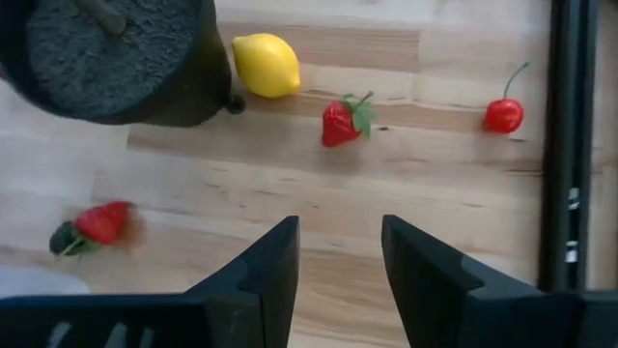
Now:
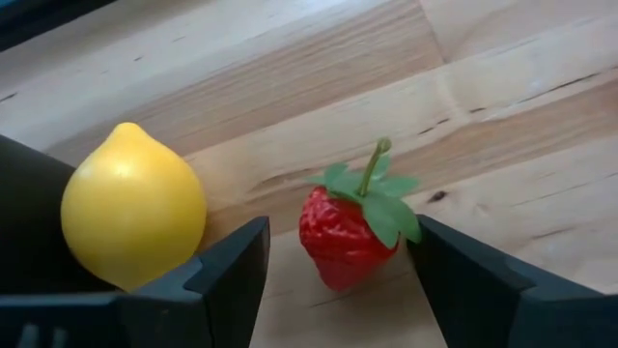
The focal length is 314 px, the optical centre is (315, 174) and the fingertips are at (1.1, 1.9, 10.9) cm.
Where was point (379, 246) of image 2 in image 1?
[353, 131]
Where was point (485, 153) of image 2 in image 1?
[410, 119]
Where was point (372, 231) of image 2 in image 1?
[353, 124]
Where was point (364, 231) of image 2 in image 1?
[349, 123]
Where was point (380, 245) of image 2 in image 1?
[354, 130]
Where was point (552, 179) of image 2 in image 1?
[431, 140]
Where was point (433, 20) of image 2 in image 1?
[420, 50]
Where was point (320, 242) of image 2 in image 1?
[330, 120]
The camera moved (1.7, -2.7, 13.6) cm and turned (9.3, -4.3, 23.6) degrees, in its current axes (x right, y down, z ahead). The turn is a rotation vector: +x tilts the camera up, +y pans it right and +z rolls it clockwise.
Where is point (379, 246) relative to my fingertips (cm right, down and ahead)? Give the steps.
Same point in image 1: (353, 131)
Lens distortion: small
Corrected for the turn = (353, 131) rotated by (-9.3, 4.3, -23.6) degrees = (366, 164)
Disparity in y = 164 - 246 = -82 px
Pixels from centre = 164 - 174 = -10 px
Depth = (focal length * move down - pixels from centre * move ahead) / disparity = (314 * (-2.7) - (-10) * 13.6) / (-82) = (-847.8 - (-136)) / (-82) = -711.8 / (-82) = 8.7 cm
Right of the camera = (x - centre x) * depth / focal length = (379 - 315) * 8.7 / 314 = 1.8 cm
Down from the camera = (y - centre y) * depth / focal length = (246 - 174) * 8.7 / 314 = 2.0 cm
Offset = (right, down, depth) - fingertips = (1.8, 2.0, 8.7) - (1.1, 1.9, 10.9) = (0.7, 0.1, -2.2) cm
Between the fingers? yes
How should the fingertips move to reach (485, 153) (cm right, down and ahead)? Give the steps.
Same point in image 1: (410, 119)
Lens distortion: small
Corrected for the turn = (410, 119) rotated by (-9.3, 4.3, -23.6) degrees = (413, 131)
Disparity in x = 413 - 485 = -72 px
Pixels from centre = 413 - 315 = 98 px
Depth = (focal length * move right - pixels from centre * move ahead) / disparity = (314 * 1.7 - 98 * 13.6) / (-72) = (533.8 - 1332.8) / (-72) = -799 / (-72) = 11.1 cm
Right of the camera = (x - centre x) * depth / focal length = (485 - 315) * 11.1 / 314 = 6.0 cm
Down from the camera = (y - centre y) * depth / focal length = (153 - 174) * 11.1 / 314 = -0.7 cm
Offset = (right, down, depth) - fingertips = (6.0, -0.7, 11.1) - (1.1, 1.9, 10.9) = (4.9, -2.6, 0.2) cm
Between the fingers? no
